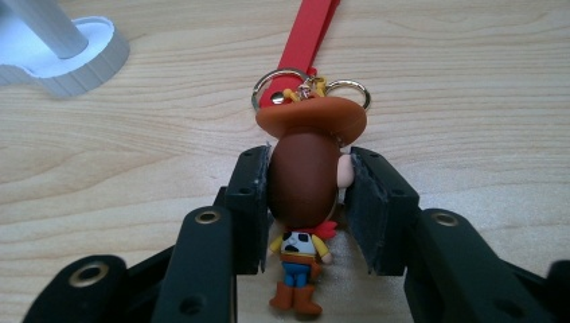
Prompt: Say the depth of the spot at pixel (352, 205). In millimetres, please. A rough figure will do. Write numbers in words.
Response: ninety millimetres

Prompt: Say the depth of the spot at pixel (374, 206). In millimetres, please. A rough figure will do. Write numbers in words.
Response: seventy-seven millimetres

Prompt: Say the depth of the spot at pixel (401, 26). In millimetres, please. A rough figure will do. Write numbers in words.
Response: one hundred sixty-three millimetres

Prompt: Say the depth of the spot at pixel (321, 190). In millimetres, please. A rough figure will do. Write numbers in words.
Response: eighty-five millimetres

